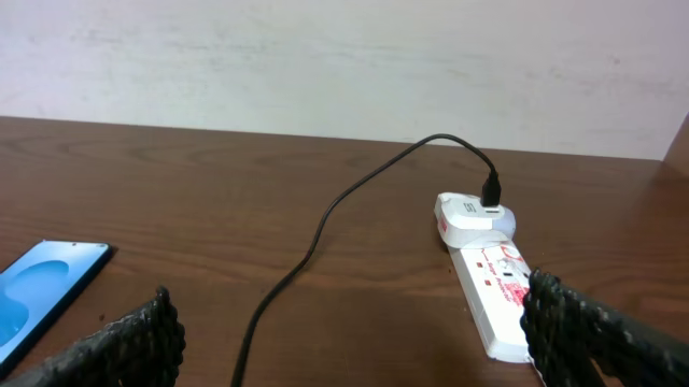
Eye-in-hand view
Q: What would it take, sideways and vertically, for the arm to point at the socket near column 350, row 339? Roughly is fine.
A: right by 1 cm; down by 15 cm
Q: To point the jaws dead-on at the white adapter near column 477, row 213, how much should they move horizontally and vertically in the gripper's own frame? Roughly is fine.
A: right by 13 cm; down by 9 cm
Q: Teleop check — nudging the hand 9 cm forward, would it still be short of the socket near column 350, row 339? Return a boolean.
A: true
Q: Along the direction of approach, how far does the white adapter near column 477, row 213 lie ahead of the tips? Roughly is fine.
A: 22 cm
